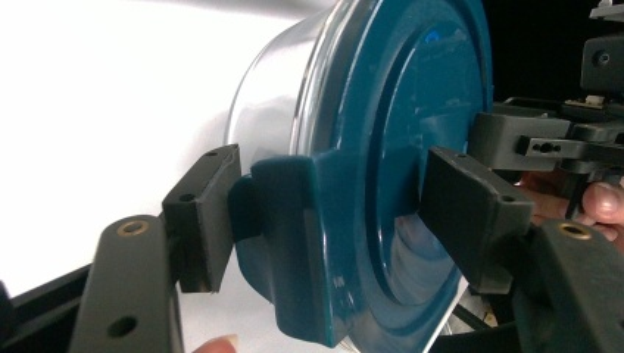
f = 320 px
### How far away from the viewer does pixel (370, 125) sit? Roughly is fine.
9 cm

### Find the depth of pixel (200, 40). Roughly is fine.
16 cm

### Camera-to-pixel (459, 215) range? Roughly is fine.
9 cm

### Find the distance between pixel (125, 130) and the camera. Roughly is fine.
13 cm

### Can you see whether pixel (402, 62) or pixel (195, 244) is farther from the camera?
Pixel (402, 62)

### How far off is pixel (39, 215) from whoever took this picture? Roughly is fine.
10 cm

